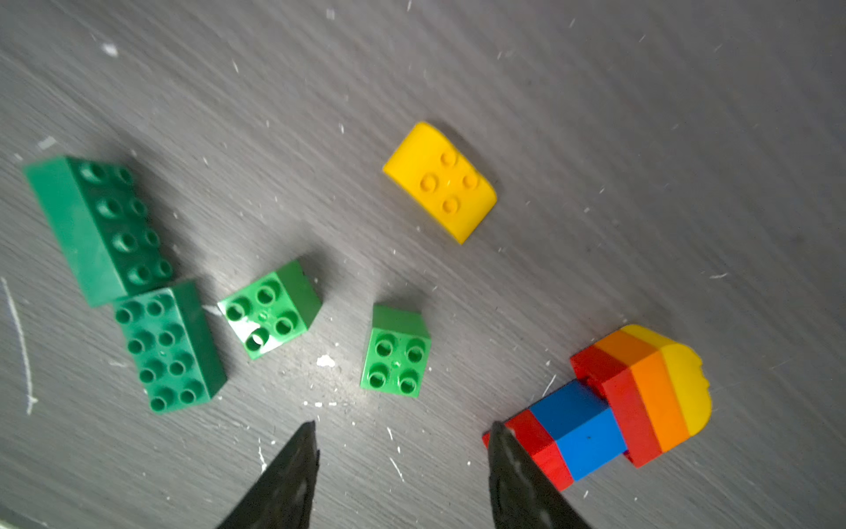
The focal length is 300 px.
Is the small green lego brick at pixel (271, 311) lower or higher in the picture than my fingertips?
The small green lego brick at pixel (271, 311) is higher in the picture.
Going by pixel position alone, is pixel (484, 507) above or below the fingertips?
In the picture, pixel (484, 507) is below the fingertips.
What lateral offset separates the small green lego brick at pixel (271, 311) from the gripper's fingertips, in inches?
Roughly 2.7 inches left for the small green lego brick at pixel (271, 311).
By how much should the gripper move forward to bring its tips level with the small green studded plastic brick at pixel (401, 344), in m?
Around 0.055 metres forward.
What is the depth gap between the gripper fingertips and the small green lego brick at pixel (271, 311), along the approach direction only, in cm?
6.0 centimetres or so.
